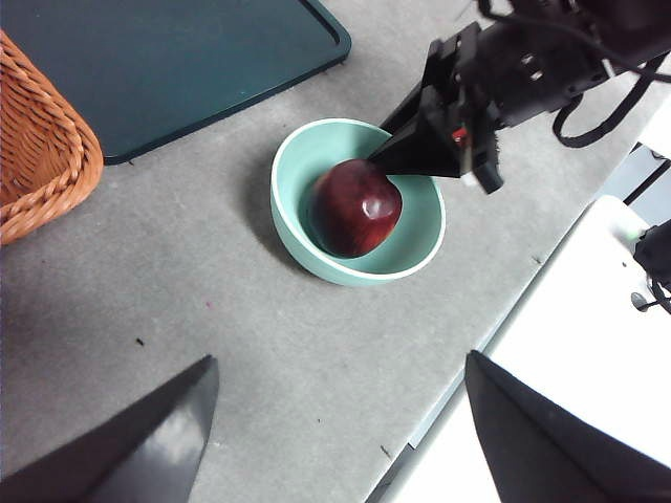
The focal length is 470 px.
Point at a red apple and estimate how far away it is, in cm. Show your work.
Pixel: (354, 203)
Edge pixels: (314, 238), (388, 180)
Apparent size = √((388 − 314)² + (238 − 180)²) = 94 px
Actual size ≈ 6.5 cm
Distance = focal length × actual size / apparent size = 470 × 6.5 / 94 = 32.5 cm
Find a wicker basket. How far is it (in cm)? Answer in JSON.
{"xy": [49, 149], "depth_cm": 25.0}
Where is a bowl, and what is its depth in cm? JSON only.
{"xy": [322, 144], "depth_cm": 34.2}
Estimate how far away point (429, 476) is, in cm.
29.6
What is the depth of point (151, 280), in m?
0.29
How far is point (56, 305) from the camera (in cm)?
26.2
